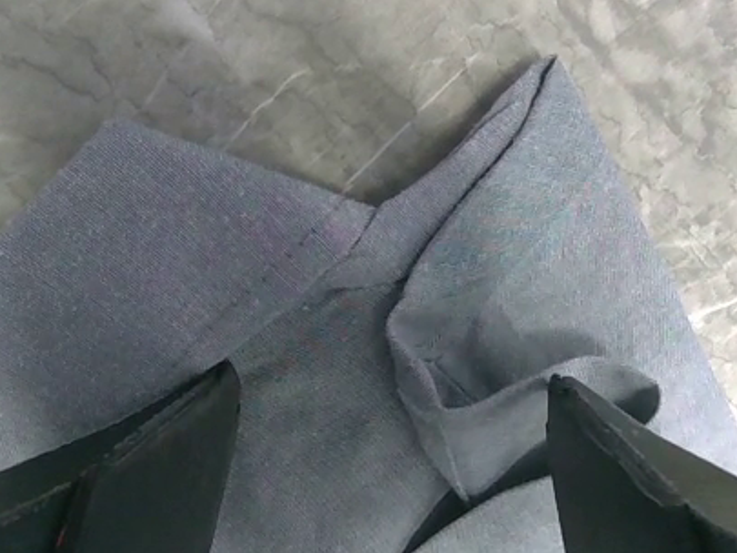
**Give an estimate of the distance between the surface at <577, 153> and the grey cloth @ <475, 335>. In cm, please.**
Approx. 4.7 centimetres.

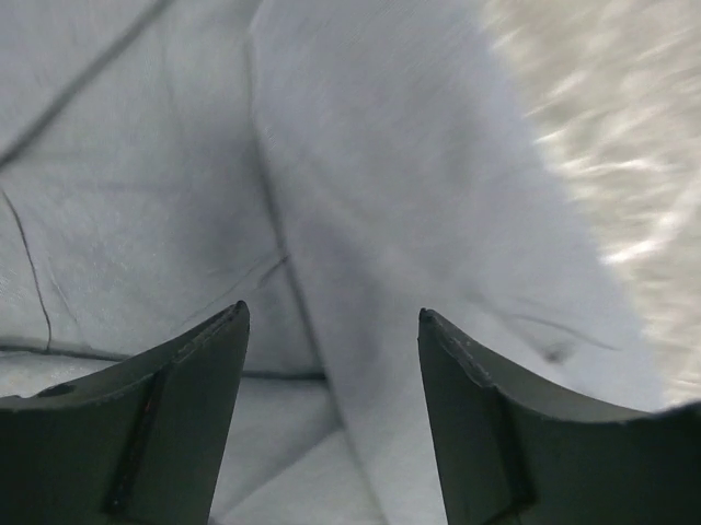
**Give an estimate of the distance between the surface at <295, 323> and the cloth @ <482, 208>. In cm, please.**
Approx. 10.8 centimetres.

